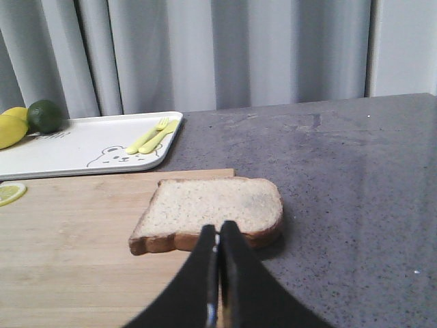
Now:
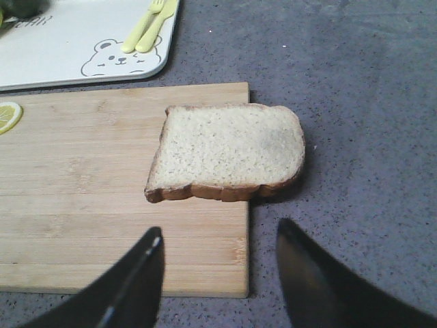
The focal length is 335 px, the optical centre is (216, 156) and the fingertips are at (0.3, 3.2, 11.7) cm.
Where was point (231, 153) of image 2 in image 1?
[214, 210]
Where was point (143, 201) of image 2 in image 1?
[126, 254]
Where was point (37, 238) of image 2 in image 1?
[14, 286]
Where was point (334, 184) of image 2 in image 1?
[314, 245]
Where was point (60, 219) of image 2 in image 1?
[41, 269]
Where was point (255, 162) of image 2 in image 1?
[236, 217]
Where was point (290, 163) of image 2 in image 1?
[269, 217]
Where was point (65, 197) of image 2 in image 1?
[50, 252]
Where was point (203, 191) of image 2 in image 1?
[186, 241]
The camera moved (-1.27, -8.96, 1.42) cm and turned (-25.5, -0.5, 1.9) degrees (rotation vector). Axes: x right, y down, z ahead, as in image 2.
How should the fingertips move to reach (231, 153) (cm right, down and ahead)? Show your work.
In image 1: (214, 210)
Lens distortion: small
With the camera's turn undone = (214, 210) rotated by (25.5, 0.5, -1.9) degrees = (216, 58)
Shift in y = 58 − 153 = -95 px
Pixels from centre = 58 − 156 = -98 px
Depth = (focal length × move down − pixels from centre × move ahead) / shift = (335 × (-8.96) − (-98) × 1.42) / (-95) = (-3001.6 − (-139.16)) / (-95) = -2862.44 / (-95) = 30.1 cm
Right of the camera = (x − centre x) × depth / focal length = (231 − 216) × 30.1 / 335 = 1.3 cm
Down from the camera = (y − centre y) × depth / focal length = (153 − 156) × 30.1 / 335 = -0.3 cm
From the fingertips = (right, down, depth) − fingertips = (1.3, -0.3, 30.1) − (0.3, 3.2, 11.7) = (1.0, -3.5, 18.4) cm
Is that point where the fingertips would close? no
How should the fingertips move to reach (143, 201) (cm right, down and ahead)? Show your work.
In image 1: (126, 254)
Lens distortion: small
With the camera's turn undone = (126, 254) rotated by (25.5, 0.5, -1.9) degrees = (133, 105)
Shift in y = 105 − 201 = -96 px
Pixels from centre = 105 − 156 = -51 px
Depth = (focal length × move down − pixels from centre × move ahead) / shift = (335 × (-8.96) − (-51) × 1.42) / (-96) = (-3001.6 − (-72.42)) / (-96) = -2929.18 / (-96) = 30.5 cm
Right of the camera = (x − centre x) × depth / focal length = (143 − 216) × 30.5 / 335 = -6.6 cm
Down from the camera = (y − centre y) × depth / focal length = (201 − 156) × 30.5 / 335 = 4.1 cm
From the fingertips = (right, down, depth) − fingertips = (-6.6, 4.1, 30.5) − (0.3, 3.2, 11.7) = (-6.9, 0.9, 18.8) cm
Is that point where the fingertips would close? no
